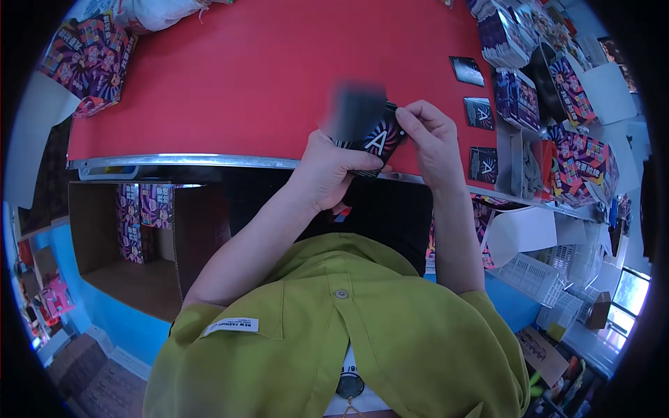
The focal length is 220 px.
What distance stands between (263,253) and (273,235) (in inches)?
1.04

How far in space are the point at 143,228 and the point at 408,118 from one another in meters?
0.93

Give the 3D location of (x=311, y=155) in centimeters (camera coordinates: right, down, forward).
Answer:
(-2.2, -5.9, 23.3)

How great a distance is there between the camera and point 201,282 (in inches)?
9.47

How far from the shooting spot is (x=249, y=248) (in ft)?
0.79

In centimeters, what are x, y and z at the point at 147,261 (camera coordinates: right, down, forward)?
(-82.2, 23.5, 67.8)

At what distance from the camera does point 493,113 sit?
0.32m

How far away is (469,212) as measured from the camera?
0.24 m

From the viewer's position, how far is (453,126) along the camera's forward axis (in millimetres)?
206

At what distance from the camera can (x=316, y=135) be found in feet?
0.78

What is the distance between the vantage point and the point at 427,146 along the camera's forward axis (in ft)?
0.69

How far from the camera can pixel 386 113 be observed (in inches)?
8.61

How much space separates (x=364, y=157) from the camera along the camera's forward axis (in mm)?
227

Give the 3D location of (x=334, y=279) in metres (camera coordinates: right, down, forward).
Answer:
(0.004, 0.074, 0.218)

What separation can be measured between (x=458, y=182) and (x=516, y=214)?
68.0cm
